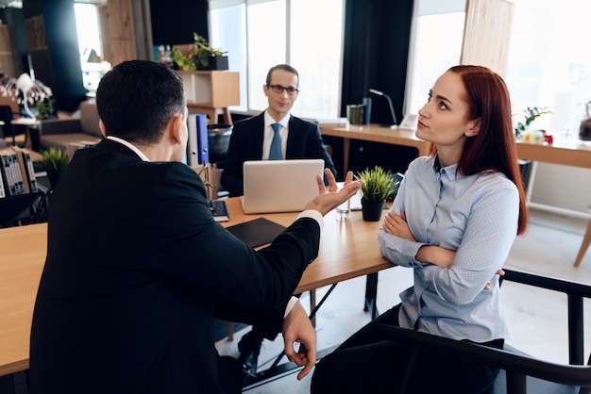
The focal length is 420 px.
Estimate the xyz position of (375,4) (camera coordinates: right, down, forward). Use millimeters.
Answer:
(886, -2144, 4684)

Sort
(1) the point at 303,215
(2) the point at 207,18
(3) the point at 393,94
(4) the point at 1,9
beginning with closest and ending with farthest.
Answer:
(1) the point at 303,215 → (3) the point at 393,94 → (2) the point at 207,18 → (4) the point at 1,9

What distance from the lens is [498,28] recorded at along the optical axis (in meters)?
3.88

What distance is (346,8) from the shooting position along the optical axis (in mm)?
4938

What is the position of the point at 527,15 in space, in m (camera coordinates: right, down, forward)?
(2.28, -1.78, 4.14)

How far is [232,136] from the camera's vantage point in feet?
8.45

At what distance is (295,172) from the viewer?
5.85ft

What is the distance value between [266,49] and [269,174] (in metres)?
4.82

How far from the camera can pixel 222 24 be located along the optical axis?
22.3ft

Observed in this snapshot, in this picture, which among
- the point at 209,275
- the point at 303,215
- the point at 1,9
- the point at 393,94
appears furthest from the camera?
the point at 1,9

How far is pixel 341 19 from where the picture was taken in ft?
16.6

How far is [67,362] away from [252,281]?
38 cm

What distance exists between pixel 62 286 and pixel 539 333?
2.50 m

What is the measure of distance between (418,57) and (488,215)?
12.6 ft

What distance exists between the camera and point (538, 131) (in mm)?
3521

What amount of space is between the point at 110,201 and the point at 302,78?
17.2 feet

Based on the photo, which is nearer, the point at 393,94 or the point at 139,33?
the point at 393,94

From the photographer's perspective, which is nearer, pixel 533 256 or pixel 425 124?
pixel 425 124

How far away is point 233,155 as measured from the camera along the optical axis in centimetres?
257

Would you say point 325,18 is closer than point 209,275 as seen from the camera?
No

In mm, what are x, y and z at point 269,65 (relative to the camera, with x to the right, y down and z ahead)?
(-380, -1930, 6180)

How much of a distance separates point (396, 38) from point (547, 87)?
5.35 feet

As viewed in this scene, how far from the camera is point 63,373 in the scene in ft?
2.66
